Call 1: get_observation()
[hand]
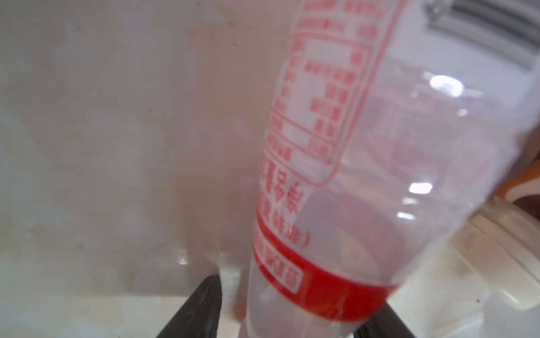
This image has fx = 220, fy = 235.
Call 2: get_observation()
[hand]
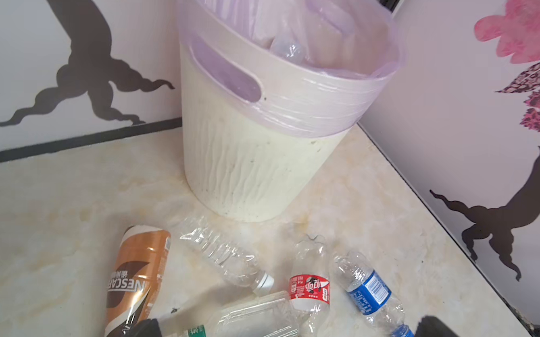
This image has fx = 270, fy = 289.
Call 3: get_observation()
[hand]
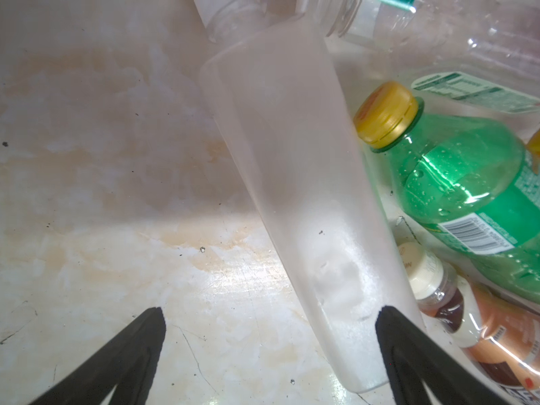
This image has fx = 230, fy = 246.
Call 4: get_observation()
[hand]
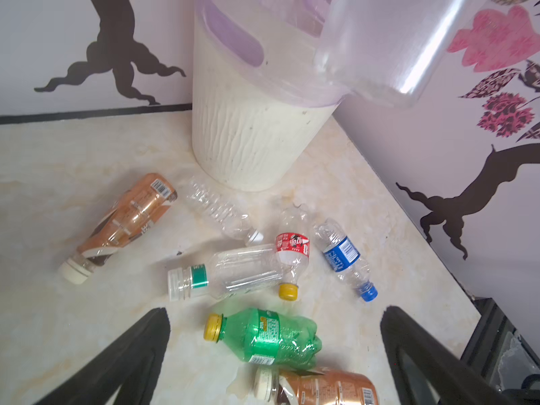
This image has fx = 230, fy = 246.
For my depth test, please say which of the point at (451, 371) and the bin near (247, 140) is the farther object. The bin near (247, 140) sits farther back.
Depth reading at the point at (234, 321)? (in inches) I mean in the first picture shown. Maybe 4.2 inches.
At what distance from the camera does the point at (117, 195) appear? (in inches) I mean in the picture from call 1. The point at (117, 195) sits about 3.4 inches away.
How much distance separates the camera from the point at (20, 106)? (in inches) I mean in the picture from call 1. The point at (20, 106) sits about 2.9 inches away.
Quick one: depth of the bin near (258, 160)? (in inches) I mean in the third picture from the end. Maybe 12.9 inches.
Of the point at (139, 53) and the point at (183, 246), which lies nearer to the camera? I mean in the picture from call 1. The nearer one is the point at (139, 53).
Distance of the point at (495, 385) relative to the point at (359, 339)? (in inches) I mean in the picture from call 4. approx 12.3 inches
